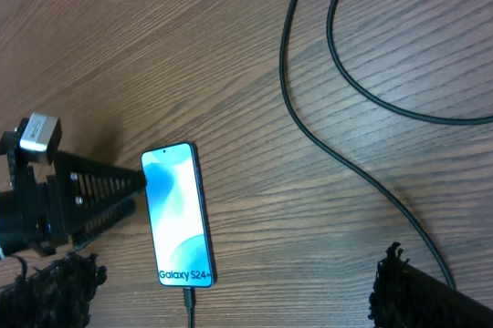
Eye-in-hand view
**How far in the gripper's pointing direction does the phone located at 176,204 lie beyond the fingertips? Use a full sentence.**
Measured along the approach axis, the fingertips are short of the phone located at 176,204 by 209 millimetres.

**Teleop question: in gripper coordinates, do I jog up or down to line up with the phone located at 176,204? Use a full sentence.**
In the gripper frame, pointing straight at the phone located at 176,204 requires the gripper to move down.

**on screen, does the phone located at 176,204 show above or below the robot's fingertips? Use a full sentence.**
In the photo, the phone located at 176,204 is above the robot's fingertips.

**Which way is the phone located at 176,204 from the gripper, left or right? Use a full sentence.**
The phone located at 176,204 lies to the gripper's left.

